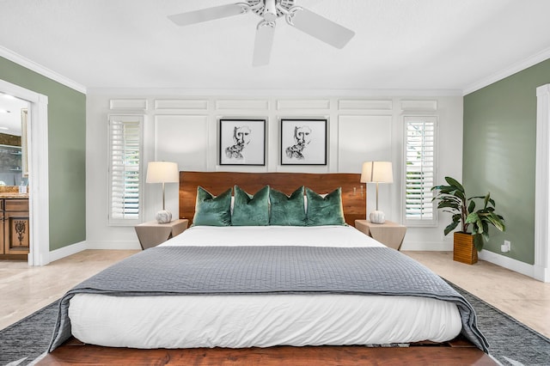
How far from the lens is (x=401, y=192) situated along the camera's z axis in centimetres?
480

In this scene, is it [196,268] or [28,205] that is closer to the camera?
[196,268]

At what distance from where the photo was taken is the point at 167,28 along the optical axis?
9.54 feet

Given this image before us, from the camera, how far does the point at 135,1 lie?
2449 mm

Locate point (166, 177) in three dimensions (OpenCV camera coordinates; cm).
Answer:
(-153, -8, 428)

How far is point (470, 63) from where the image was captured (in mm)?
3740

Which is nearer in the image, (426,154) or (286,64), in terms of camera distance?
(286,64)

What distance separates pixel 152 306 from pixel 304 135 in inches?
144

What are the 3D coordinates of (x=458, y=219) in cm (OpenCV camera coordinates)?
(260, 52, 432)

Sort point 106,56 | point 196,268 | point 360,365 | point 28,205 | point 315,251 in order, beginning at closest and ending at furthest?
point 360,365
point 196,268
point 315,251
point 106,56
point 28,205

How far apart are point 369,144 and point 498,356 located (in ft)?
10.9

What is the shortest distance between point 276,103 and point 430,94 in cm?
244

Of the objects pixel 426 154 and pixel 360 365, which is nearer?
pixel 360 365

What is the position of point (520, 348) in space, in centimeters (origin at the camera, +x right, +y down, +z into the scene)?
(167, 113, 207)

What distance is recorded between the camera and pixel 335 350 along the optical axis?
1.52 meters

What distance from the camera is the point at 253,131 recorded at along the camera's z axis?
477 centimetres

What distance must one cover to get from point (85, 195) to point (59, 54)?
2.22 meters

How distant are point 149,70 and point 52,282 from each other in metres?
2.78

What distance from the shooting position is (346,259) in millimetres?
2041

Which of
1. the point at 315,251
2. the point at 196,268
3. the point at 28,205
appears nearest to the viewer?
the point at 196,268

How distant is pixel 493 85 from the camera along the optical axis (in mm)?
4234

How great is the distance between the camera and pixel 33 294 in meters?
3.03

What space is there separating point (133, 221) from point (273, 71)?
3139mm
